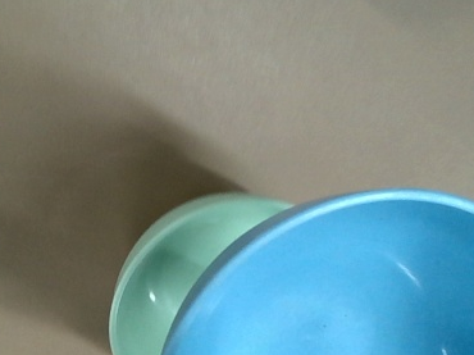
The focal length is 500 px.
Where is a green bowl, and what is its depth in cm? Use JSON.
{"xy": [174, 268], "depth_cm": 28.7}
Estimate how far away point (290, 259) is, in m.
0.175
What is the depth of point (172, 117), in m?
0.276
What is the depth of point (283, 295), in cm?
18.0
